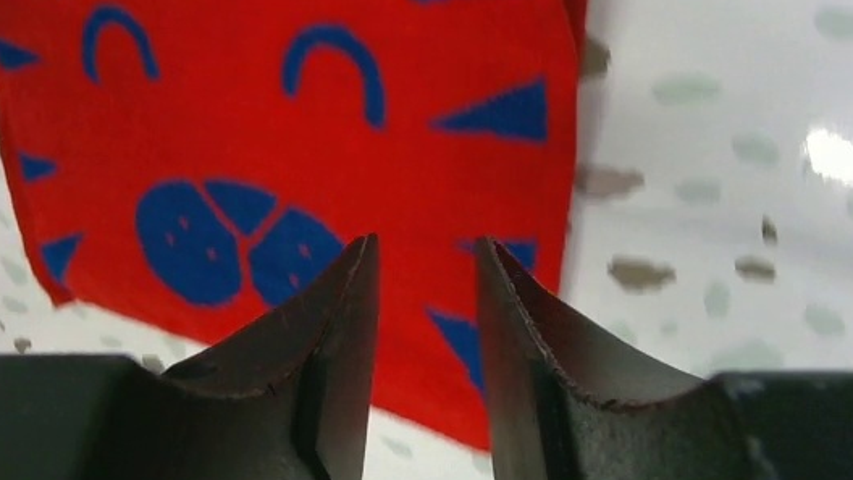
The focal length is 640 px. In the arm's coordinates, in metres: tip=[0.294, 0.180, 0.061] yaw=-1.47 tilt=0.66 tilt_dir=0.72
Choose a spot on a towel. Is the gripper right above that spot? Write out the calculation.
Towel: pixel (268, 16)
Where the gripper would land: (496, 182)
Offset right in the image ≈ -0.077 m
Offset up in the image ≈ 0.046 m
Image right, in the arm's axes = (cos(yaw), sin(yaw)) = (cos(-1.47), sin(-1.47)) = (0.101, -0.995)
Image up, in the arm's axes = (-sin(yaw), cos(yaw)) = (0.995, 0.101)
Move = offset right · image right + offset up · image up = -0.077 · (0.101, -0.995) + 0.046 · (0.995, 0.101) = (0.038, 0.081) m
Target = tip + move = (0.294, 0.180) + (0.038, 0.081) = (0.332, 0.261) m
Length of the move = √(0.038² + 0.081²) = 0.089 m
Lined up (within 0.02 m)? 0.089 ≥ 0.02, so no
